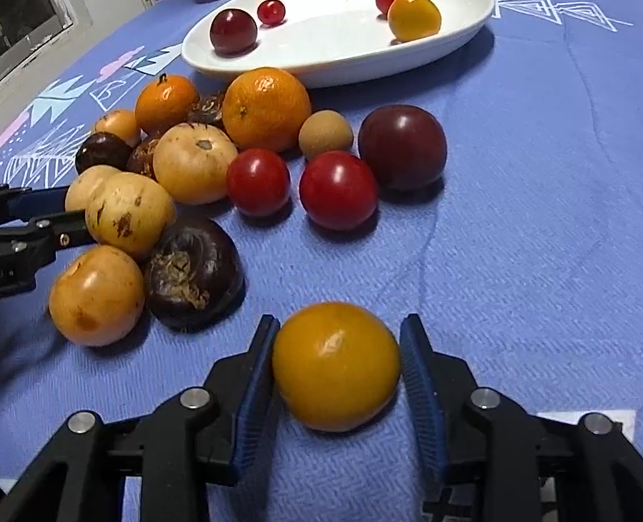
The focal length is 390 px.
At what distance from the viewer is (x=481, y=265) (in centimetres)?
13.8

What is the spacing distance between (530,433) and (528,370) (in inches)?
2.08

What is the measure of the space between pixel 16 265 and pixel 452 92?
0.24m

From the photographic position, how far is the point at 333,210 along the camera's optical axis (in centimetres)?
14.5

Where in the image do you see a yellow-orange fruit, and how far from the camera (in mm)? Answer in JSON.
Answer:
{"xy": [337, 364], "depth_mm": 95}

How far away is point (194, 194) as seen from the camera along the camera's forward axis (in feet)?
0.55

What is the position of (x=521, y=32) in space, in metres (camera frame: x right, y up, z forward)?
(0.164, 0.186, 0.243)

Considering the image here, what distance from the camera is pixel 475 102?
0.20m

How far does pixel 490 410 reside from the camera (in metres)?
0.07

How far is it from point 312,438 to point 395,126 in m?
0.12

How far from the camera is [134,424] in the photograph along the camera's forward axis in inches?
2.99

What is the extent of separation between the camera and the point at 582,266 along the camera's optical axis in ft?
0.41

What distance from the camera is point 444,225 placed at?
0.15 m

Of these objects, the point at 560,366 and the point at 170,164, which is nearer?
the point at 560,366

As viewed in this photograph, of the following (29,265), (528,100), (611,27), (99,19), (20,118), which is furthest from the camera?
(99,19)

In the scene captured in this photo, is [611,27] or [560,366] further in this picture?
[611,27]

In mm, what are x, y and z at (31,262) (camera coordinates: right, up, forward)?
(-121, -3, 127)

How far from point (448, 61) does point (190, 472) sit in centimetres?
26.8
